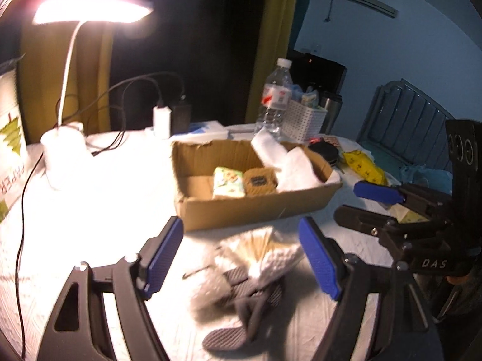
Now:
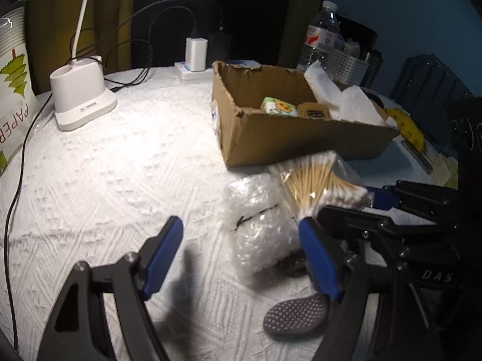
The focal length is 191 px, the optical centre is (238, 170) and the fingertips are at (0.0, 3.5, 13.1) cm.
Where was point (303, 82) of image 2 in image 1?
[250, 149]
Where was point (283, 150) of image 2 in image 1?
[226, 220]
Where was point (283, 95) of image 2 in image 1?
[233, 162]
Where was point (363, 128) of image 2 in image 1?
[298, 193]
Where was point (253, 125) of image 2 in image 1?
[192, 207]
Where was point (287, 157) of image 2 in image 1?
[231, 225]
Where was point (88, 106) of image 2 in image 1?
[74, 169]
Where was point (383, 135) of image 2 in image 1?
[321, 193]
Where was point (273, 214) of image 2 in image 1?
[213, 269]
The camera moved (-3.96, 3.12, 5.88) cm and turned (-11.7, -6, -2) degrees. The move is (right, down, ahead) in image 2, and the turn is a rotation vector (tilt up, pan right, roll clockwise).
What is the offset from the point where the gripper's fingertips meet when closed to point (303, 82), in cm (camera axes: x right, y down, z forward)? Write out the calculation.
In image 1: (250, 149)
Lens distortion: too large to triangulate
Depth by eye ≈ 25.8 cm
Right of the camera ≈ 9.8 cm
Down from the camera ≈ -13.5 cm
Offset = (right, down, depth) - fingertips = (9.8, -13.5, 25.8) - (0.0, 3.5, 13.1) = (9.8, -17.0, 12.7) cm
Between the fingers? no
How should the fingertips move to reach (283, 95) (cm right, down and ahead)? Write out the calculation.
In image 1: (233, 162)
Lens distortion: too large to triangulate
Depth by eye ≈ 26.7 cm
Right of the camera ≈ 6.7 cm
Down from the camera ≈ -11.3 cm
Offset = (right, down, depth) - fingertips = (6.7, -11.3, 26.7) - (0.0, 3.5, 13.1) = (6.7, -14.8, 13.6) cm
Between the fingers? no
